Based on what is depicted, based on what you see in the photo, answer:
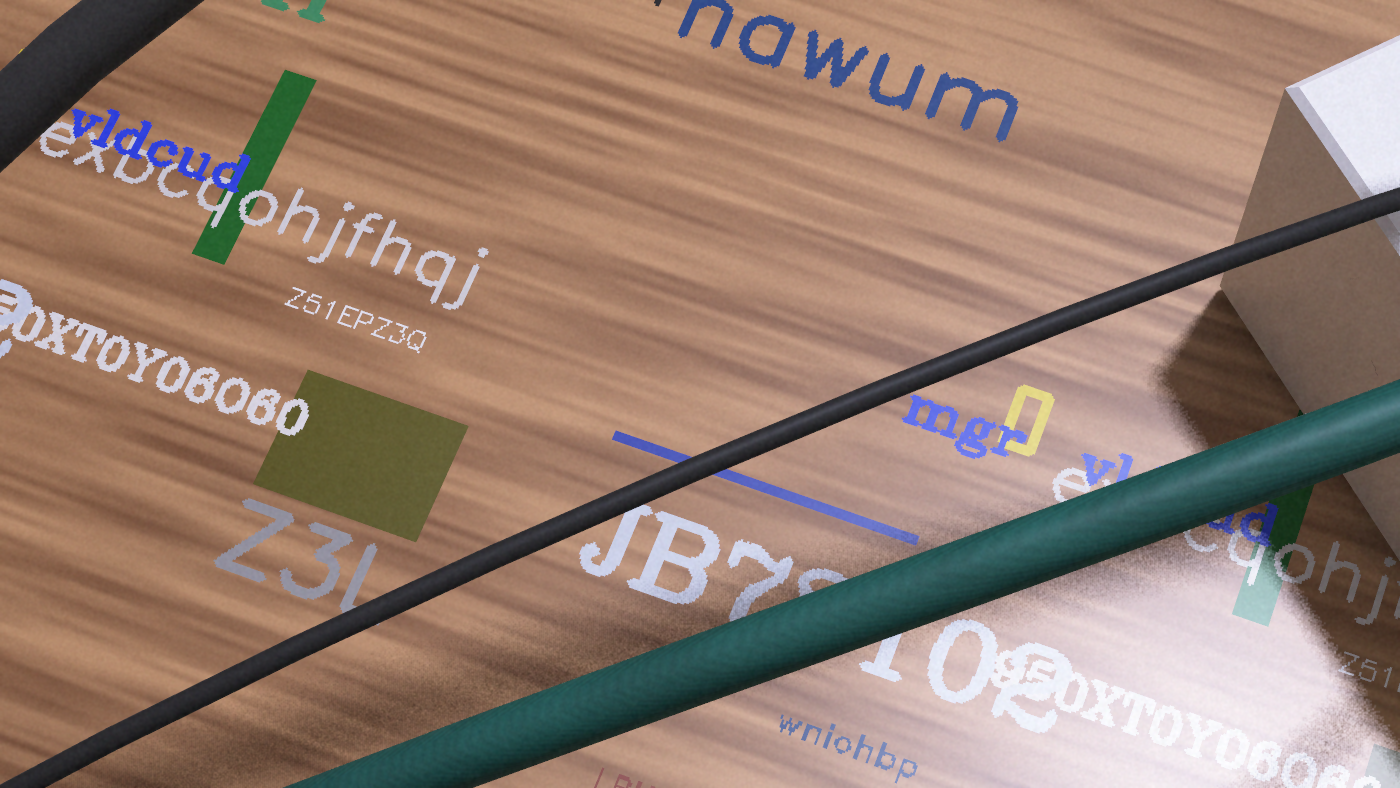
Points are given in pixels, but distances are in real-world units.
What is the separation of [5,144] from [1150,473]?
19.7 centimetres

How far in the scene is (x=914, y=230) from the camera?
772 mm

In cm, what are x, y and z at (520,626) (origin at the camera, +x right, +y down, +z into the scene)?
(-4.2, 5.4, 72.8)

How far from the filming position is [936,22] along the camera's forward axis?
79.7 cm

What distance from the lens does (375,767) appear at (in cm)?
48.2

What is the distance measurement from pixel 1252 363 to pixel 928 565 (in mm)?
307

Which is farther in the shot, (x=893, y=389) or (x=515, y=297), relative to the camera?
(x=515, y=297)

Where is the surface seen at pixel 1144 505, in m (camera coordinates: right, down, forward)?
(0.066, 0.017, 0.465)

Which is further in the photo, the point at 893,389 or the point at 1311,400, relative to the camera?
the point at 1311,400

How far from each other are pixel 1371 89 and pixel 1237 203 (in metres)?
0.102

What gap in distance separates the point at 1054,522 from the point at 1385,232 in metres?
0.223

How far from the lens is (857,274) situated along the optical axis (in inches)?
30.19

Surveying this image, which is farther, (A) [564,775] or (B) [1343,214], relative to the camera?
(A) [564,775]

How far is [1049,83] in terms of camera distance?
0.790 meters

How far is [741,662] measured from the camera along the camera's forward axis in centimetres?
47.0

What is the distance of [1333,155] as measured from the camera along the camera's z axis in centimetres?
67.0

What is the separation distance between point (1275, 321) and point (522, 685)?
0.647 feet

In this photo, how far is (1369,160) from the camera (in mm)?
668

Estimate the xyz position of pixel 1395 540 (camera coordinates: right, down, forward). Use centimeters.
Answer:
(16.2, 3.4, 72.9)

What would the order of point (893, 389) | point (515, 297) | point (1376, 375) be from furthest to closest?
point (515, 297) → point (1376, 375) → point (893, 389)

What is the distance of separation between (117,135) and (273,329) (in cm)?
6.9

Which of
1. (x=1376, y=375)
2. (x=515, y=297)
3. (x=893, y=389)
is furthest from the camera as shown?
(x=515, y=297)

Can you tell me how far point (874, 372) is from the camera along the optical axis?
2.479 ft
